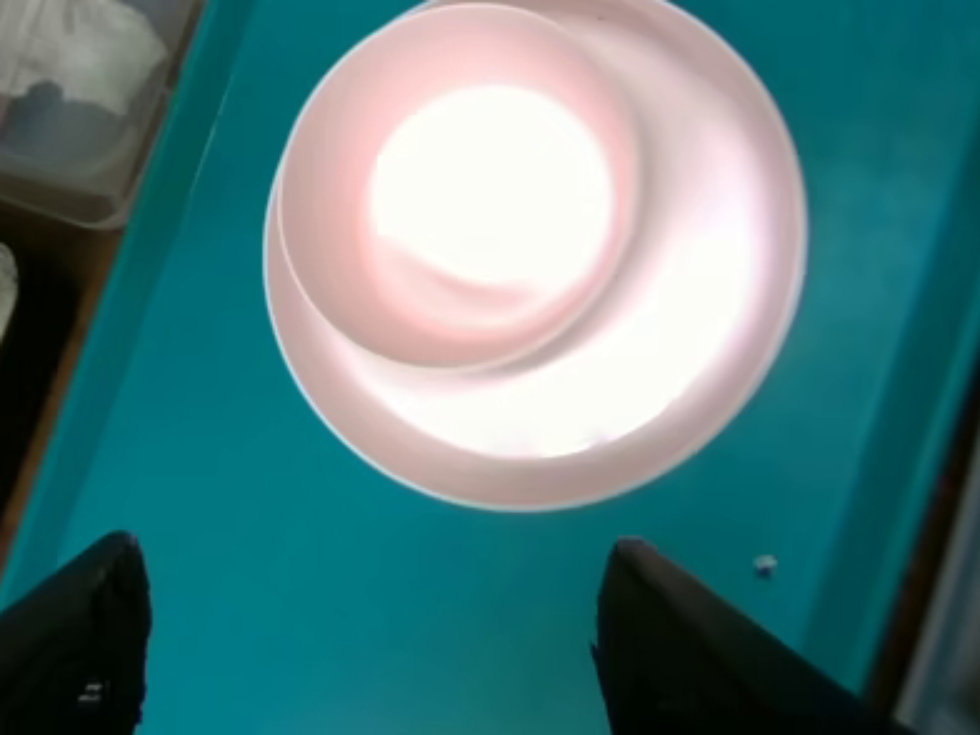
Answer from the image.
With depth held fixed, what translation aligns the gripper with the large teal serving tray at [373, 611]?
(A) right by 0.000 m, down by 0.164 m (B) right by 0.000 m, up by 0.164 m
(A) right by 0.000 m, down by 0.164 m
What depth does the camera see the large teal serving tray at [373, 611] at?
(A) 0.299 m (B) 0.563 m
(A) 0.299 m
